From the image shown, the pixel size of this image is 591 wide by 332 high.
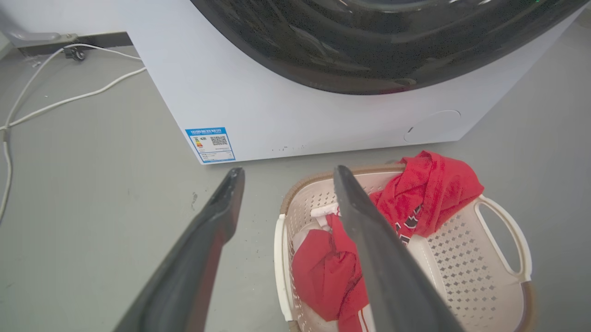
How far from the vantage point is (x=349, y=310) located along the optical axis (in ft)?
1.124

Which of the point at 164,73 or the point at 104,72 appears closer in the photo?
the point at 164,73

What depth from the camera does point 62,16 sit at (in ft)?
2.413

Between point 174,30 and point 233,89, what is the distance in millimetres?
106

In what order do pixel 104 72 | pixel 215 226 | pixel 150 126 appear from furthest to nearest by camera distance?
pixel 104 72 > pixel 150 126 > pixel 215 226

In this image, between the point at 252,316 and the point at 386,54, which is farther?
the point at 252,316

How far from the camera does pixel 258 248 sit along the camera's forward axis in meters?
0.435

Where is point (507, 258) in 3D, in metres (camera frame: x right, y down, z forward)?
(0.416, 0.196, 0.421)

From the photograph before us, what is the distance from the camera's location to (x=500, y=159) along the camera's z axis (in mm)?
555

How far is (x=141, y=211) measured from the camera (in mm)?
475

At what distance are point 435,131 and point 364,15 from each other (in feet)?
1.179

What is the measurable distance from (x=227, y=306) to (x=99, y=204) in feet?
1.199

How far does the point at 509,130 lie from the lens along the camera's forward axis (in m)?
0.609

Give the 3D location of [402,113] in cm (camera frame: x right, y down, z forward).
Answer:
(21.1, -8.9, 44.0)

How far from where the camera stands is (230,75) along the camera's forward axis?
12.54 inches

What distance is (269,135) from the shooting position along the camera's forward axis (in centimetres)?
44.4

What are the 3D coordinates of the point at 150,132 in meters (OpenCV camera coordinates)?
(-0.385, -0.073, 0.600)

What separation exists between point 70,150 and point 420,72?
31.73 inches

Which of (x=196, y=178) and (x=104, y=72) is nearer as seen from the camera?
(x=196, y=178)

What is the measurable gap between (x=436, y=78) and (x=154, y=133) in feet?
2.101

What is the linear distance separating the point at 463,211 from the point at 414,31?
0.285 metres

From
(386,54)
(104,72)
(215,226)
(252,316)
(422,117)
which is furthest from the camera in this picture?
(104,72)

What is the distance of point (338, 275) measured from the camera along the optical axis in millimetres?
344
